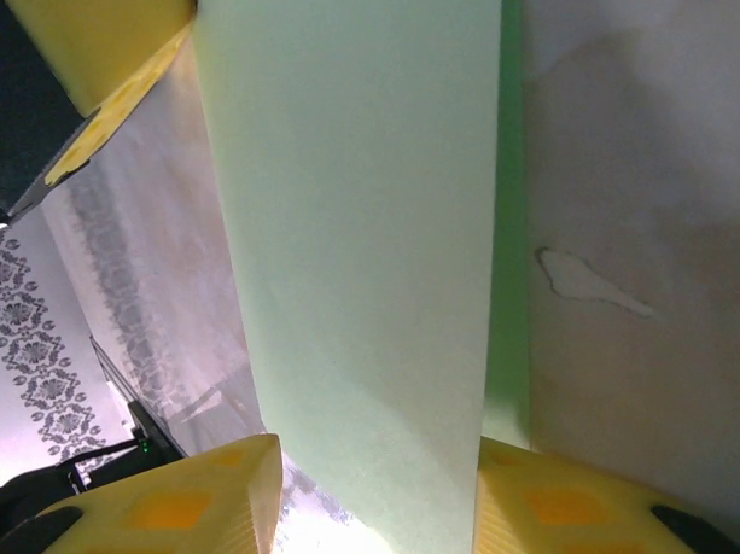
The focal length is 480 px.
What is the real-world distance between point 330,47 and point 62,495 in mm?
447

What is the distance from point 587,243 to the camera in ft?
0.208

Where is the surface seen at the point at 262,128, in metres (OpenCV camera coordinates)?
(-0.026, -0.036, 0.115)

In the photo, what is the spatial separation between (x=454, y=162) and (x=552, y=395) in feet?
0.134

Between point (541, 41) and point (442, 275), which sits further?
point (442, 275)

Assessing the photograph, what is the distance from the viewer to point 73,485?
0.408 meters

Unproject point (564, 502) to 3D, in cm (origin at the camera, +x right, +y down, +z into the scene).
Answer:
(2.8, 3.3, 6.9)

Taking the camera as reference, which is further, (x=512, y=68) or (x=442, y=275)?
(x=442, y=275)

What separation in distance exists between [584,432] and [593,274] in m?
0.027

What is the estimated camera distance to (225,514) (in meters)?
0.062

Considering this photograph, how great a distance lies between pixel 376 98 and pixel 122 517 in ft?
0.246

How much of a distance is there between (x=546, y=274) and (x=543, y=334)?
10mm

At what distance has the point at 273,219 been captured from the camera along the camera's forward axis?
0.126m

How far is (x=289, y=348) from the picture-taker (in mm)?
148

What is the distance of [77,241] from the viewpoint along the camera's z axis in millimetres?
438

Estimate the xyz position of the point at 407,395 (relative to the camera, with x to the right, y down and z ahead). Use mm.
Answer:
(8, 27, 107)

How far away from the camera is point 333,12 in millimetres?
84

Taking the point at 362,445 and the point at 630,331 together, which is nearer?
the point at 630,331

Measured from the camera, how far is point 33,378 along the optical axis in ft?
2.099

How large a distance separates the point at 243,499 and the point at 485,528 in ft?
0.121

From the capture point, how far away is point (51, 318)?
0.642 m

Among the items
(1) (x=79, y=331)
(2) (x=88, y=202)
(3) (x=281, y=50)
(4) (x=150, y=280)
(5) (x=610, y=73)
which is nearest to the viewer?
(5) (x=610, y=73)

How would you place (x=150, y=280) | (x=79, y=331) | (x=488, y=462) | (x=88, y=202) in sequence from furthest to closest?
1. (x=79, y=331)
2. (x=88, y=202)
3. (x=150, y=280)
4. (x=488, y=462)
